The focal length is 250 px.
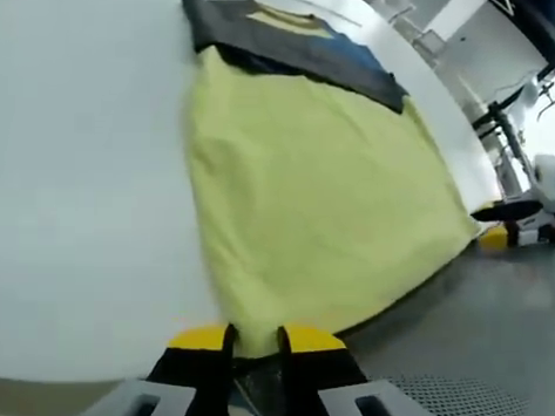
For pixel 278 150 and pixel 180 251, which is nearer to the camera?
pixel 180 251

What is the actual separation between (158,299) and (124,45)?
22.7cm

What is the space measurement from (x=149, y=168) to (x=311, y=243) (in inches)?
4.37

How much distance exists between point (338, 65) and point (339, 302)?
294 mm

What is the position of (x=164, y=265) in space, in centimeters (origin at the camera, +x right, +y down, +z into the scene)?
(-5.8, 3.0, 11.7)

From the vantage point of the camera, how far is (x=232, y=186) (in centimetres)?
14.9

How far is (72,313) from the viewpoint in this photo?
0.274 feet

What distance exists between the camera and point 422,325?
180 mm

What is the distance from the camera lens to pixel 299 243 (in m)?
0.153

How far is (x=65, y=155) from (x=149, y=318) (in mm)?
113

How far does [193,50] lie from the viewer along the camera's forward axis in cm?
19.4

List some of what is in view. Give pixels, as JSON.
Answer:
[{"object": "round white table", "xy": [21, 179]}]

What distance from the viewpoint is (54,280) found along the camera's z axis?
0.085 m

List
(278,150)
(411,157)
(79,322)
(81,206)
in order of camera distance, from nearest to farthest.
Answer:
(79,322), (81,206), (278,150), (411,157)

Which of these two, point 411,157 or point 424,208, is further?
point 411,157

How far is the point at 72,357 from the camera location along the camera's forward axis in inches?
2.90

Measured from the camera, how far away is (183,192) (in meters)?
0.137

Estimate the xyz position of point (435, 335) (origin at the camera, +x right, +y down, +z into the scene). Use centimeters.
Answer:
(15.9, 12.1, 18.3)
